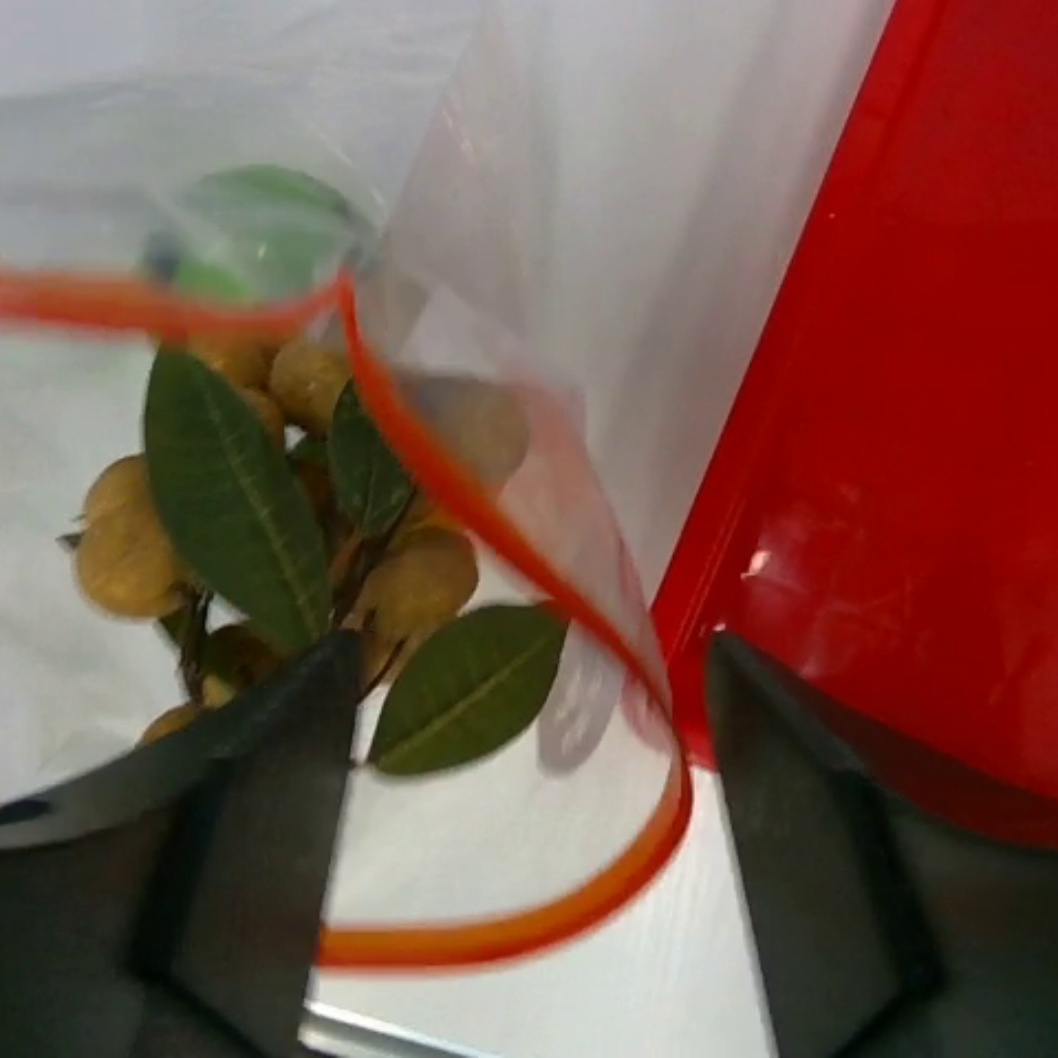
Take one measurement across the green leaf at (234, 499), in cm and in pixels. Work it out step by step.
Physical span ≈ 2.9 cm
Edge pixels: (167, 535), (288, 471)
Span in pixels = √((288 - 167)² + (535 - 471)²) = 137 px
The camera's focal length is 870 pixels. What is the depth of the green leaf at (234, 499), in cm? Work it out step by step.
Distance = focal length × physical span / span in pixels = 870 × 2.9 / 137 = 18.4 cm
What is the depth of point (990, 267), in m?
0.338
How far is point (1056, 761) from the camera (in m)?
0.343
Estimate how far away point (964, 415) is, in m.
0.342
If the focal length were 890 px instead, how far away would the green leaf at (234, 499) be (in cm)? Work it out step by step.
Distance = focal length × physical span / span in pixels = 890 × 2.9 / 137 = 18.8 cm
